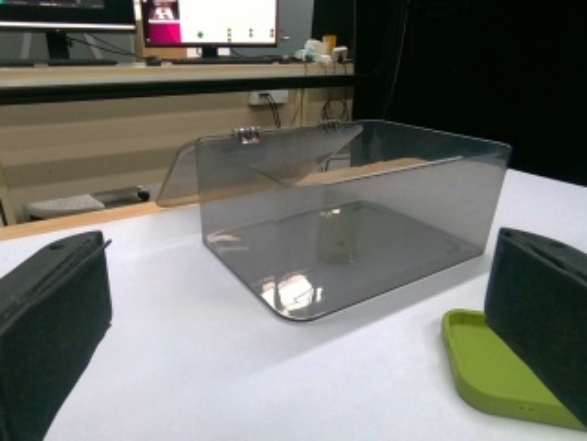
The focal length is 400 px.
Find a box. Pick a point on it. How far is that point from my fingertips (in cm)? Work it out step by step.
Where the fingertips would meet: pixel (292, 243), depth ≈ 11.2 cm
Box: pixel (347, 206), depth ≈ 24.8 cm
Forward = object depth - fingertip depth = 24.8 - 11.2 = 13.6 cm
Right of the fingertips ≈ 4.7 cm
Down from the fingertips ≈ -1.5 cm
Straight-line distance = √(forward² + right² + down²) = √(13.6² + 4.7² + (-1.5)²) = 14.5 cm
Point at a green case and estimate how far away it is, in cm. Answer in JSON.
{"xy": [499, 386], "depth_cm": 21.4}
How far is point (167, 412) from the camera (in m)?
0.201
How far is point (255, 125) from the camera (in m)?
1.628
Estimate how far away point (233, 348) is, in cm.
24.7
